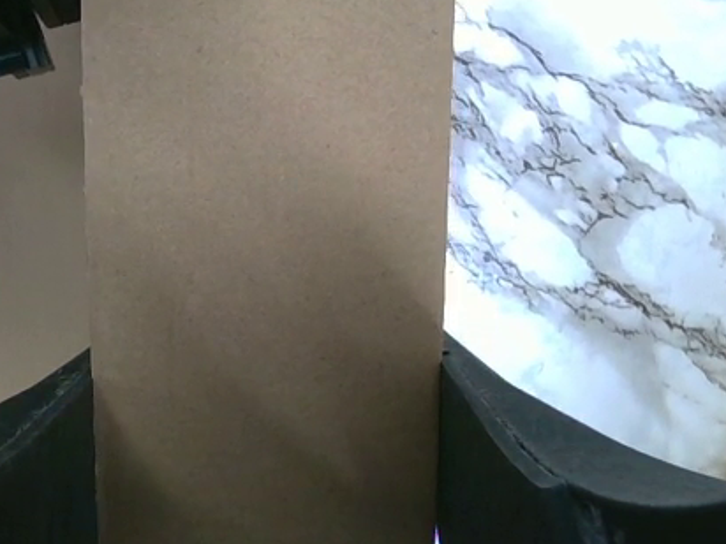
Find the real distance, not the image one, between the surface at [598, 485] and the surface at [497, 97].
Roughly 25.7 cm.
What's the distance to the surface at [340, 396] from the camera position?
Roughly 11.6 cm.
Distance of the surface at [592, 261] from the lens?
Roughly 32.2 cm.
